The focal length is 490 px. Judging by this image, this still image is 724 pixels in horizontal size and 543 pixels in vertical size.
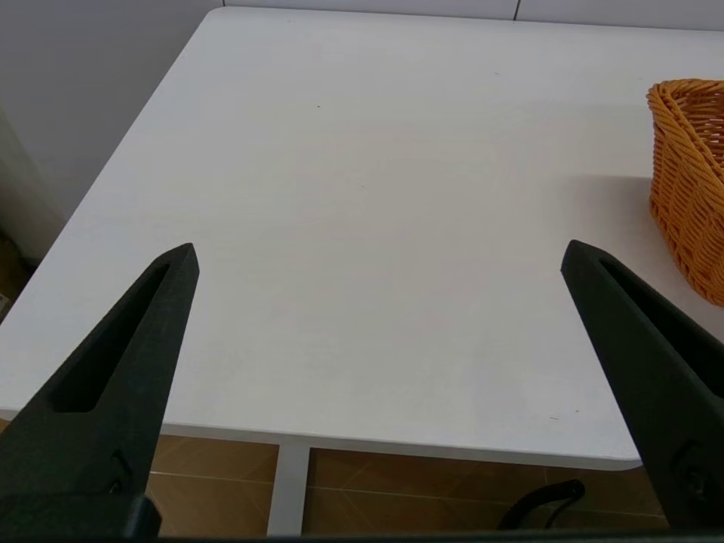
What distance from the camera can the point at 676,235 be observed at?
36.8 cm

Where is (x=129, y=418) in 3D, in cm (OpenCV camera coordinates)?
(-3.7, 2.3, 7.6)

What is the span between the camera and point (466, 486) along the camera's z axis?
3.286 ft

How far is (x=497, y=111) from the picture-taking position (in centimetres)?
50.8

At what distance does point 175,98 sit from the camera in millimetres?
498

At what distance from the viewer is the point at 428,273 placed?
35.6 cm

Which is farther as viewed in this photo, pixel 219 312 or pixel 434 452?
pixel 219 312

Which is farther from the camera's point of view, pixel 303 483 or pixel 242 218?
pixel 303 483

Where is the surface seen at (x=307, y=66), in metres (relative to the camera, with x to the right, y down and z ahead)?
(-0.062, -0.233, 0.554)

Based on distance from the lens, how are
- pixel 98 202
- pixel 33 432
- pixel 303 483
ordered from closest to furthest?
pixel 33 432 → pixel 98 202 → pixel 303 483

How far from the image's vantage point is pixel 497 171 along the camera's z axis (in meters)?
0.440

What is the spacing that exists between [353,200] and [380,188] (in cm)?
2.8

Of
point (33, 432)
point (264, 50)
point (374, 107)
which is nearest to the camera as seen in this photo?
point (33, 432)

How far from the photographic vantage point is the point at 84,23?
2.374 feet

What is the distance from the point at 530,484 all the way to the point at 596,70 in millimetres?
813

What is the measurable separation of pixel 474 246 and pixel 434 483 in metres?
0.777

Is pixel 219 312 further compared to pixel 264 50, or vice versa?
pixel 264 50

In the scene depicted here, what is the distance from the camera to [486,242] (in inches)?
14.97

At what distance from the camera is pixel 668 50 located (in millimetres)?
617

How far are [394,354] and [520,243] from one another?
0.146 m

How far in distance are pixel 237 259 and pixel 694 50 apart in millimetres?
634

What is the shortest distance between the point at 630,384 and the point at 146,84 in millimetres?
888

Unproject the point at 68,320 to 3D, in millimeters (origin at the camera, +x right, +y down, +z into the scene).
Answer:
(-193, 32, 313)
